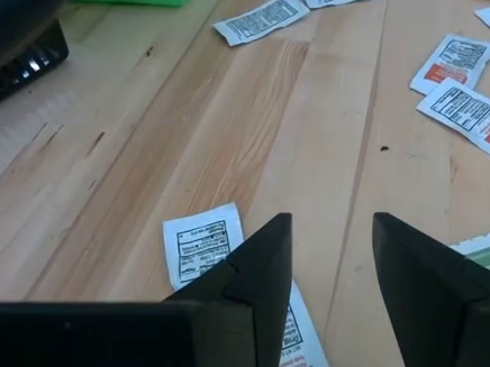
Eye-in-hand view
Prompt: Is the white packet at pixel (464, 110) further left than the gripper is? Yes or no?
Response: no

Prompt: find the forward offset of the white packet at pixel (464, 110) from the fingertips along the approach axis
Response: 98 mm in the pointing direction.

